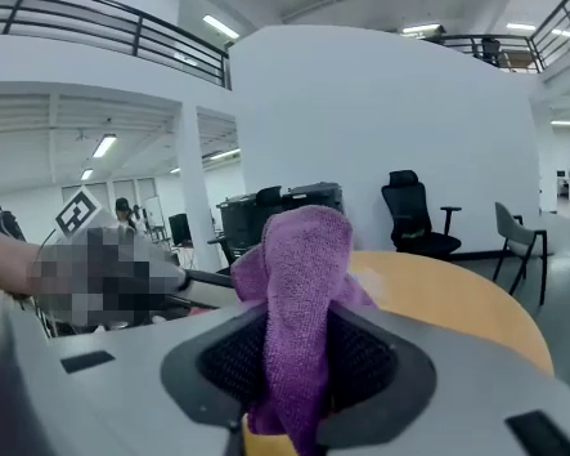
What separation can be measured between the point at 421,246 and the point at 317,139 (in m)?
1.68

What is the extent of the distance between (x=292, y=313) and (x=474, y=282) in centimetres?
69.9

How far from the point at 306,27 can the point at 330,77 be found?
2.977 ft

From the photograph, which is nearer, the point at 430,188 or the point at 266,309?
the point at 266,309

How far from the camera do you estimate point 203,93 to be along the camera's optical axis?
223.7 centimetres

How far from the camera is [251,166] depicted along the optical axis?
2.79 m

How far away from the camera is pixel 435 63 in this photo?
131.6 centimetres

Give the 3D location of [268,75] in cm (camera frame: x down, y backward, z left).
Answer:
(-214.1, -226.9, 27.7)

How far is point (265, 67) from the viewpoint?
2.25 meters

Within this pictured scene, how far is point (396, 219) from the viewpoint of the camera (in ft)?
5.09

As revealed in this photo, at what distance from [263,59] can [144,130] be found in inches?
95.64

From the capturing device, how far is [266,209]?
1.86m

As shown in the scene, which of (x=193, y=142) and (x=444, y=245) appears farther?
(x=193, y=142)

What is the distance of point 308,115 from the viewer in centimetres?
217.8

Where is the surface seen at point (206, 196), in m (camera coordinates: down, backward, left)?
(-0.396, -2.432, 1.024)

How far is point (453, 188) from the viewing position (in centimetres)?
164.0

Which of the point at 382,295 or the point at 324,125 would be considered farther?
the point at 324,125

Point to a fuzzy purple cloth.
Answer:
[305, 258]
